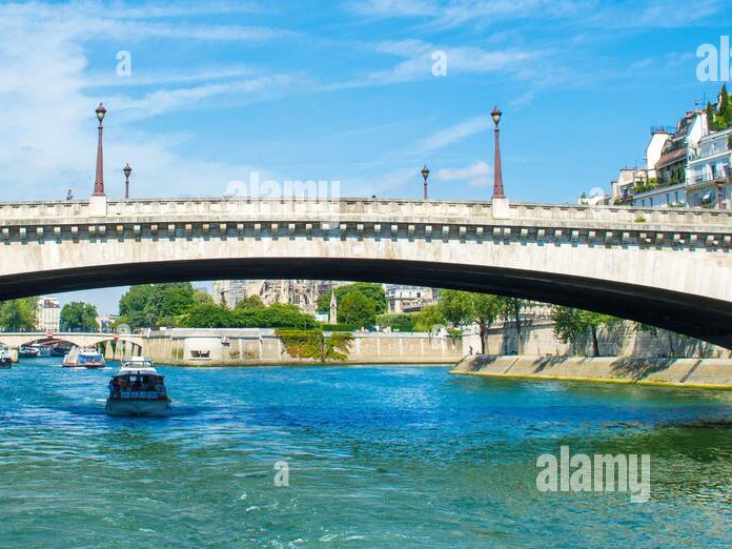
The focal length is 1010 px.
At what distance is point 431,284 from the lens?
188 feet

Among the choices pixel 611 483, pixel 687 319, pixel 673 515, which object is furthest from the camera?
pixel 687 319

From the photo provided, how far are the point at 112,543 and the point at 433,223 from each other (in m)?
23.8

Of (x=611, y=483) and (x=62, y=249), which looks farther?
(x=62, y=249)

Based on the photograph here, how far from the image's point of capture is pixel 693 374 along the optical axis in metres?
82.2

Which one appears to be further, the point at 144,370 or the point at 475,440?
the point at 144,370

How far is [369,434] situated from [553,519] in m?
22.4

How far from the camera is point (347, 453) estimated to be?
3969cm

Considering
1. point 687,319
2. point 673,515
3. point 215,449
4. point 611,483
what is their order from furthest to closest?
point 687,319 > point 215,449 > point 611,483 > point 673,515

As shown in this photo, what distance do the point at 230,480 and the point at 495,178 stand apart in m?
18.3

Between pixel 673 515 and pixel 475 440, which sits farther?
pixel 475 440

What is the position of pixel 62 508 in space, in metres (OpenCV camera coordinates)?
(-7.90, 6.10, 25.92)

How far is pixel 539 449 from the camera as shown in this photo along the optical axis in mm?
41324

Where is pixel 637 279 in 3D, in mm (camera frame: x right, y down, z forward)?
(11536, 184, 44277)

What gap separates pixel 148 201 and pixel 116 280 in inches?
428

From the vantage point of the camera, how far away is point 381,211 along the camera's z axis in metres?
42.7

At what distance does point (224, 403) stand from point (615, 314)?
26587 millimetres

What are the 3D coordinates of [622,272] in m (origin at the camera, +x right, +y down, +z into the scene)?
(10.85, -0.08, 44.15)

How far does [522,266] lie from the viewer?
1718 inches

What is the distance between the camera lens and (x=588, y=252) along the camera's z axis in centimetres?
4392

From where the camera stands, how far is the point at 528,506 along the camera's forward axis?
91.3ft

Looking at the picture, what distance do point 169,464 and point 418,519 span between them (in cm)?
1283

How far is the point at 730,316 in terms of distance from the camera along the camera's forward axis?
4952 cm
